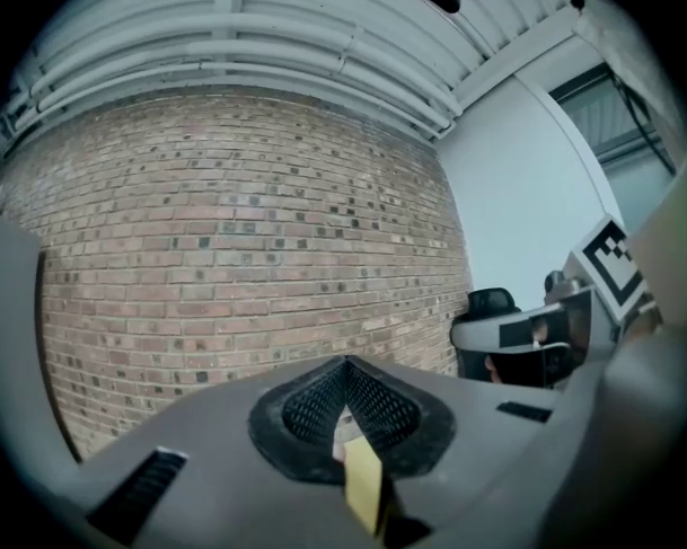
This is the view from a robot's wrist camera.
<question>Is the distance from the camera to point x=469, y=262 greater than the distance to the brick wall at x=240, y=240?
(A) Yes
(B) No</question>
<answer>A</answer>
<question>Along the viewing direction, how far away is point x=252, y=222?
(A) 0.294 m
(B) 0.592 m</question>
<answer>B</answer>
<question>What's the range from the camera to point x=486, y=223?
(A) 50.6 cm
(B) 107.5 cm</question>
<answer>B</answer>
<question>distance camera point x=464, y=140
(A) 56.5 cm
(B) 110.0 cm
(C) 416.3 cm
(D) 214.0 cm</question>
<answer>B</answer>
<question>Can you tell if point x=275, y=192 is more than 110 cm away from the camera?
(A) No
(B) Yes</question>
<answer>A</answer>
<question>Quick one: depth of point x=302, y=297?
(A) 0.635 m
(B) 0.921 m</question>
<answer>A</answer>
